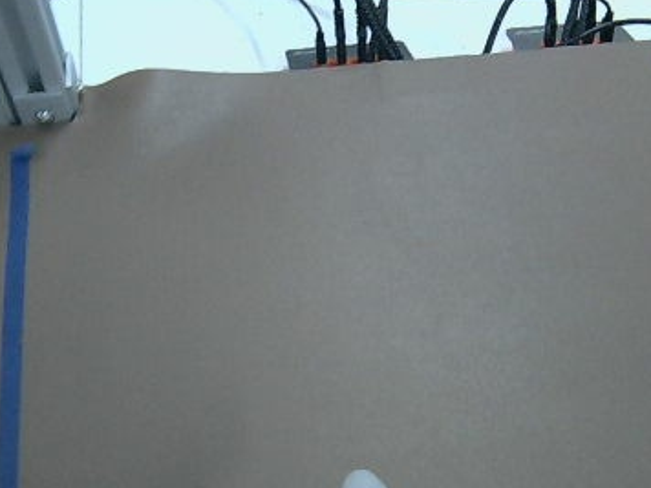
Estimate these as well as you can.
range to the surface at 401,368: 41 centimetres
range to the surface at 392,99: 51 centimetres
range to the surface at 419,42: 69 centimetres
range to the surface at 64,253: 45 centimetres
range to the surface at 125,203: 47 centimetres
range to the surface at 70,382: 41 centimetres
